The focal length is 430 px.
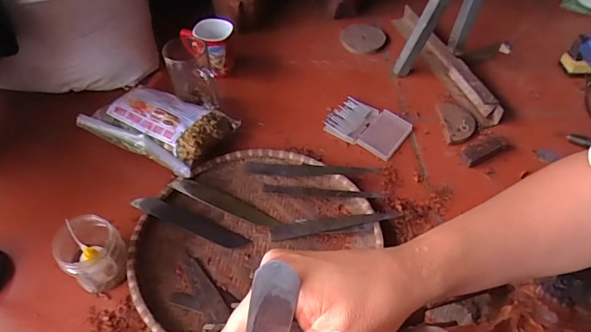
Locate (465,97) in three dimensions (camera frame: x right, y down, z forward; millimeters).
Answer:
(320, -129, 809)

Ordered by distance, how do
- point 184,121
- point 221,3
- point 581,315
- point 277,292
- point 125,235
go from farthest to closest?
point 221,3
point 184,121
point 125,235
point 581,315
point 277,292

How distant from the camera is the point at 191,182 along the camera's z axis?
666mm

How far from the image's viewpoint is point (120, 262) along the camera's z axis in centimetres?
58.3

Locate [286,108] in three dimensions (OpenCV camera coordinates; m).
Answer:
(-0.017, -0.110, 0.815)

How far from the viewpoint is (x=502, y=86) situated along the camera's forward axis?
83.3cm

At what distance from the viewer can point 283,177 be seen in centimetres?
69.4

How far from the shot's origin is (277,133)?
0.772 meters

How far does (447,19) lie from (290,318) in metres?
0.732

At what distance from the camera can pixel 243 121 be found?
0.761 metres

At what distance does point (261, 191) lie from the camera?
0.675m

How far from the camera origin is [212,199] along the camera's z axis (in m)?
0.652

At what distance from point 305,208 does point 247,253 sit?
0.113 meters

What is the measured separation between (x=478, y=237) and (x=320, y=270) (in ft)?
0.343

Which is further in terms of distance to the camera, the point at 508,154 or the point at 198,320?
the point at 508,154

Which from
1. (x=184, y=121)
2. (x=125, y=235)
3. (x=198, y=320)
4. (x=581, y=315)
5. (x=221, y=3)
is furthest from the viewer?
(x=221, y=3)

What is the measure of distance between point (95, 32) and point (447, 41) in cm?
67.3

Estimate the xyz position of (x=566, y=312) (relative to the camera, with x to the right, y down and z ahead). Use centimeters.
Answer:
(22.3, 12.1, 35.3)

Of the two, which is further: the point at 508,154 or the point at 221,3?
the point at 221,3

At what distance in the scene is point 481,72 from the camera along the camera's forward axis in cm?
86.3

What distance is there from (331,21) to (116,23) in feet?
1.541

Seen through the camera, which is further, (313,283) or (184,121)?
(184,121)

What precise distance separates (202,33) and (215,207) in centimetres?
38.3
